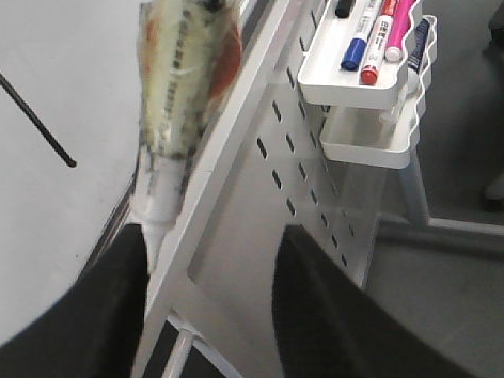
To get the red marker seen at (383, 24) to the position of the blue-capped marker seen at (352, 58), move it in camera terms 3.4 centimetres left, 3.4 centimetres down and 1.9 centimetres back.
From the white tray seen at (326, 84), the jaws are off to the left as seen in the photo.
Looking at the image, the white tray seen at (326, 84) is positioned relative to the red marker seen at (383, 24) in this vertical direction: down.
